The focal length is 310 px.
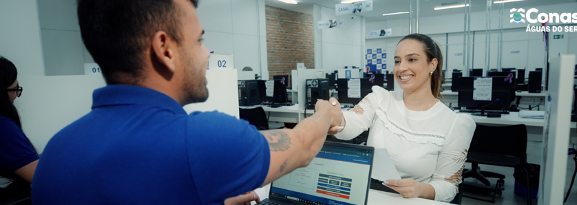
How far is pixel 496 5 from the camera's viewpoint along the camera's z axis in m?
11.5

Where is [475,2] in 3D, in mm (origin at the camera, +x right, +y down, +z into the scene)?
(6555, -3513, 10635)

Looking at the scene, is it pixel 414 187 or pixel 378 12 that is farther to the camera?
pixel 378 12

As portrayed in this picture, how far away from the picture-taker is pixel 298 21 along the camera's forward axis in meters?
11.6

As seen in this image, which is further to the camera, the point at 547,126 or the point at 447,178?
the point at 447,178

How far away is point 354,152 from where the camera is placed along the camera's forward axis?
3.45 ft

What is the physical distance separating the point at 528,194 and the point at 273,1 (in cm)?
879

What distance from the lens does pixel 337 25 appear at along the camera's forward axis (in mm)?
9001

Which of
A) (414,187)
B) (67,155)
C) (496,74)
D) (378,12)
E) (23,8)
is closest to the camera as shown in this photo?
(67,155)

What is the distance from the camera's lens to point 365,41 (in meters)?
15.7

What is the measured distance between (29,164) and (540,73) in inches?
290

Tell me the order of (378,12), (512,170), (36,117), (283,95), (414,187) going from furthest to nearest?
(378,12) > (283,95) > (512,170) > (36,117) > (414,187)

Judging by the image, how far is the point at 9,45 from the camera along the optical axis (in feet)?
7.46

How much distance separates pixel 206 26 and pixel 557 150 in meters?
7.38

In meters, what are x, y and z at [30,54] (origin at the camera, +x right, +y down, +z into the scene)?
(-1.96, -0.37, 2.40)

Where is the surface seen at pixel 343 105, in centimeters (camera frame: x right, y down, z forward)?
(89, 5, 495)

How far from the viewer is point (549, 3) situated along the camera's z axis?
11.0m

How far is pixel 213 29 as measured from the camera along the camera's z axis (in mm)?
7465

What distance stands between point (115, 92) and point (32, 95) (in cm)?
140

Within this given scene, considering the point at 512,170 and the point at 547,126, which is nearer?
the point at 547,126

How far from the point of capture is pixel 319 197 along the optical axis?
107 centimetres

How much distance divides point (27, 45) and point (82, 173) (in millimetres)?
2548

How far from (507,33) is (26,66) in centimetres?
1476
